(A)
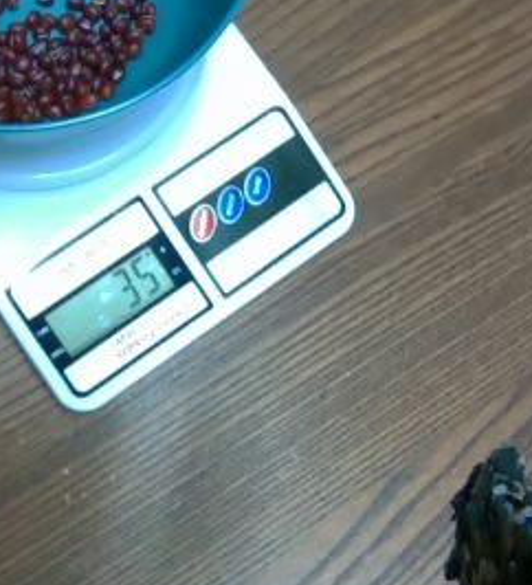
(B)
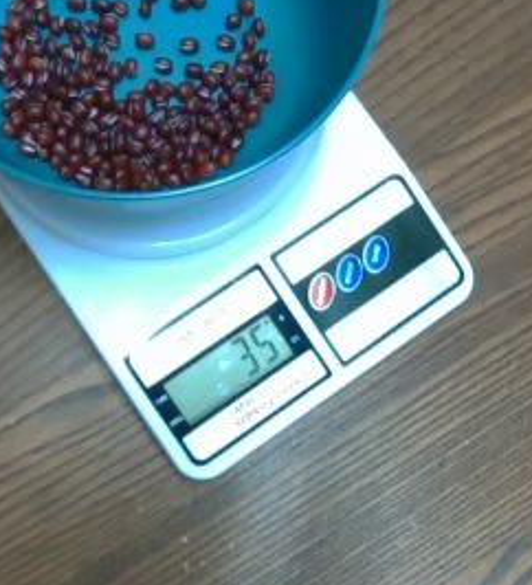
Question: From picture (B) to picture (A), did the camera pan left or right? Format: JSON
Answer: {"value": "right"}

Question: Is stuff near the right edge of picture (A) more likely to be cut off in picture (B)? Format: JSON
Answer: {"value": "yes"}

